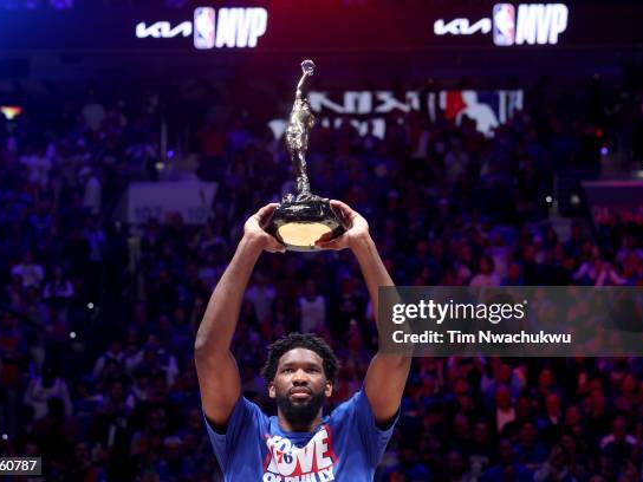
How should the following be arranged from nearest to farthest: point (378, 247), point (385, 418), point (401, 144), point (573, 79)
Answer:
1. point (385, 418)
2. point (378, 247)
3. point (401, 144)
4. point (573, 79)

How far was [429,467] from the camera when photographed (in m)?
9.45

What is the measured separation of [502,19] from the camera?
42.0 ft

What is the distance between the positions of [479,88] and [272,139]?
429cm

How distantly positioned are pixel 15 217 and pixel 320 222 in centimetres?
1024

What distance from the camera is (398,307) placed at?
4467mm

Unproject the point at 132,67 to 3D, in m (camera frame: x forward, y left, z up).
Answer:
(16.99, 2.42, 2.22)

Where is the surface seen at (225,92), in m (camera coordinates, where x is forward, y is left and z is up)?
(17.60, 1.28, 1.97)

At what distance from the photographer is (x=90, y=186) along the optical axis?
587 inches

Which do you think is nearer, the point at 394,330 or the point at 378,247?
the point at 394,330

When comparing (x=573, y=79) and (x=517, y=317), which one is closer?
(x=517, y=317)

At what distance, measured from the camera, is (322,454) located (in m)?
4.25

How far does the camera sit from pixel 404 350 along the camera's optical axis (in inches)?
170

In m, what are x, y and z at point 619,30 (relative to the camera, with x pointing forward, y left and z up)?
(13.36, -3.01, 2.13)

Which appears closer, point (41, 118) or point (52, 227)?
point (52, 227)

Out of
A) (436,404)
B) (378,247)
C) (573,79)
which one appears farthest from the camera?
(573,79)

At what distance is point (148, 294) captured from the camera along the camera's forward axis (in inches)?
506

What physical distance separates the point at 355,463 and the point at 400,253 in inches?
323

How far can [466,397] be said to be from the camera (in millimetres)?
10070

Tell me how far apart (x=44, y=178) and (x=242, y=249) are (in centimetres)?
1129

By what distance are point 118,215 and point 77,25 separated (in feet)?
8.11

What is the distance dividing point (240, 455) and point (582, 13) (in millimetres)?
9735

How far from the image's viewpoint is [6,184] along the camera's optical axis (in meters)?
15.1
